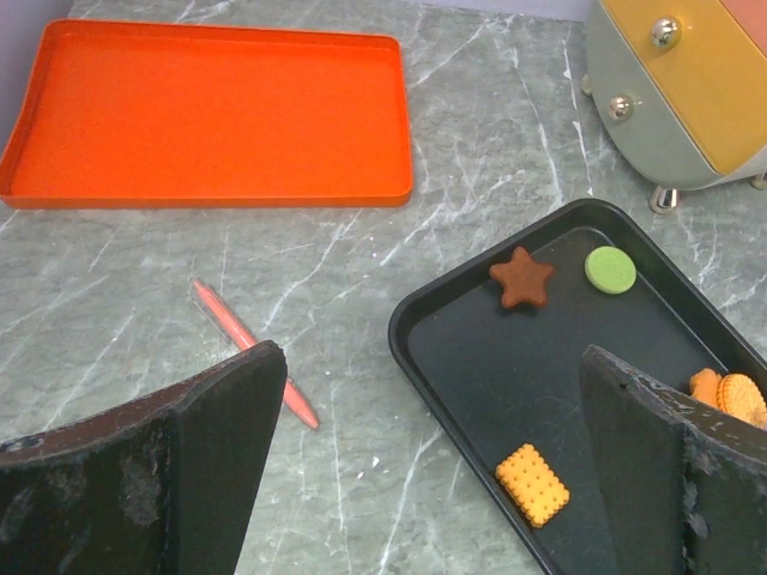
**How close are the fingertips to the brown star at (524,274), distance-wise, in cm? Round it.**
Approx. 27 centimetres

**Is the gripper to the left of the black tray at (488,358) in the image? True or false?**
True

